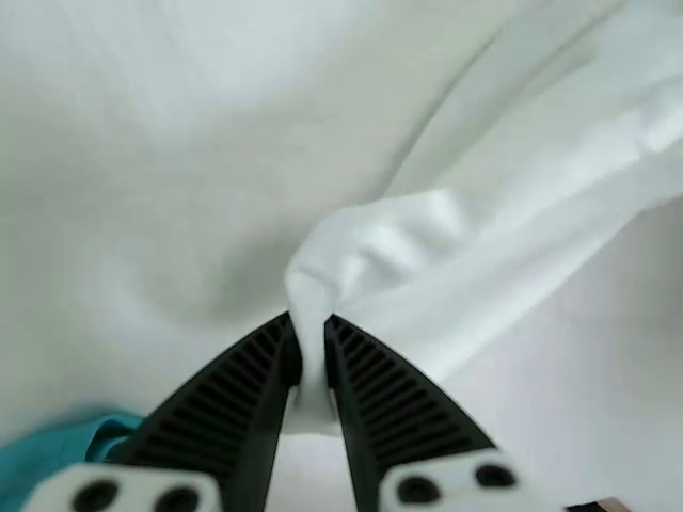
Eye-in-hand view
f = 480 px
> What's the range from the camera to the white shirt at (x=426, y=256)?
approx. 13.9 centimetres
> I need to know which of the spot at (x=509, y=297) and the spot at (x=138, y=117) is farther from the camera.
the spot at (x=509, y=297)
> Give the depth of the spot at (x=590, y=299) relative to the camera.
approx. 17.0 centimetres
